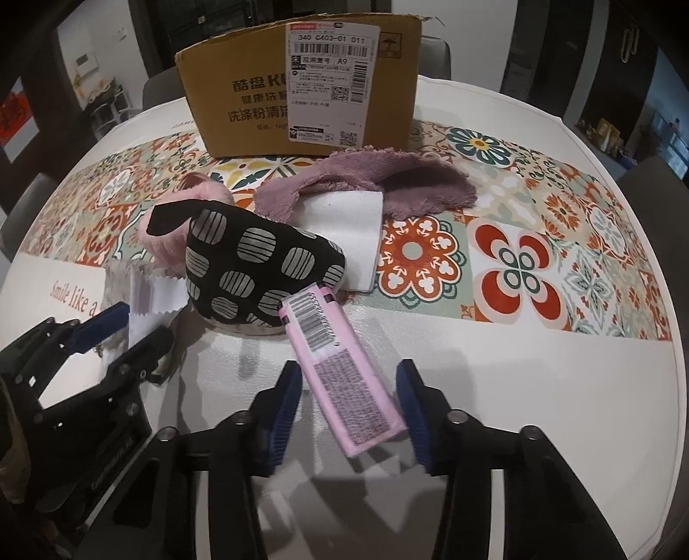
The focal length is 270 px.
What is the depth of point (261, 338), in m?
0.158
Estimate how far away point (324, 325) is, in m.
0.106
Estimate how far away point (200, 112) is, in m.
0.197
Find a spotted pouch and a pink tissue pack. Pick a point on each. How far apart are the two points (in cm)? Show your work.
Spotted pouch: at (258, 267), depth: about 12.1 cm
Pink tissue pack: at (339, 379), depth: about 9.6 cm
Difference in the image plane: about 6.0 cm
Depth difference = 12.1 - 9.6 = 2.5 cm
Straight-line distance = sqrt(difference in the image plane^2 + depth difference^2) = sqrt(6.0^2 + 2.5^2) = 6.5 cm
